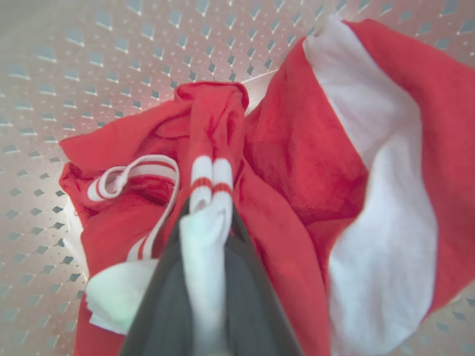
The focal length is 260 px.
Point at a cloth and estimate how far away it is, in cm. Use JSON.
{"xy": [372, 152], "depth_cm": 10.5}
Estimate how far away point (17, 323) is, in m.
0.122
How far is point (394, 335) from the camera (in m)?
0.097
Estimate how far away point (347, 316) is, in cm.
10.5
